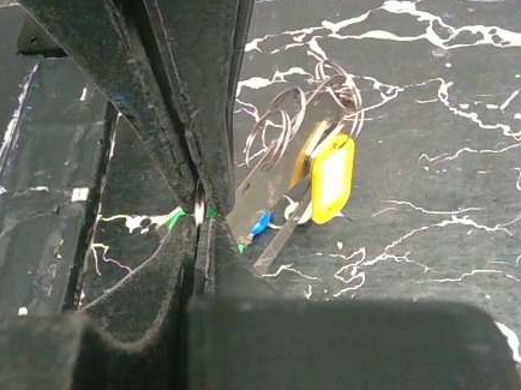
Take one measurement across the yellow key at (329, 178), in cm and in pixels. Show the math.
Actual size ≈ 2.1 cm
Endpoints: (311, 177), (351, 181)
Apparent size = sqrt((351 - 311)^2 + (181 - 177)^2) = 40 px
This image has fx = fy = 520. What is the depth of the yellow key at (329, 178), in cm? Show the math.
Distance = focal length * actual size / apparent size = 520 * 2.1 / 40 = 27.3 cm
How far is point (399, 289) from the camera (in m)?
0.25
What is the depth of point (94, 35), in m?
0.10
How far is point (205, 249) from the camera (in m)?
0.11
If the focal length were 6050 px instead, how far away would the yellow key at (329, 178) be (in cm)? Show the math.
Distance = focal length * actual size / apparent size = 6050 * 2.1 / 40 = 317.6 cm
